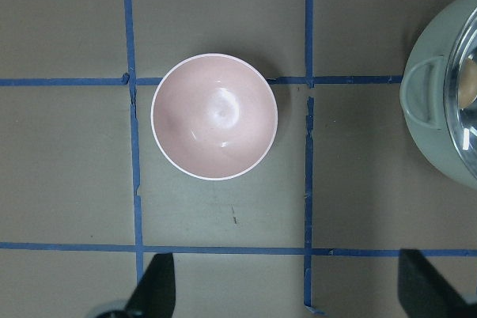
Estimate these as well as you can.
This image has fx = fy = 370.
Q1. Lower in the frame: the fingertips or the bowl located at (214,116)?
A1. The fingertips

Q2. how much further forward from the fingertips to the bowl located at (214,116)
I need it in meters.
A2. 0.335

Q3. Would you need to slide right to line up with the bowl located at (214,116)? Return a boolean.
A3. False

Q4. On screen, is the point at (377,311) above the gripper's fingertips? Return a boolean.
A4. False

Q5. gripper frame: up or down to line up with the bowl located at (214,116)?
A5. up

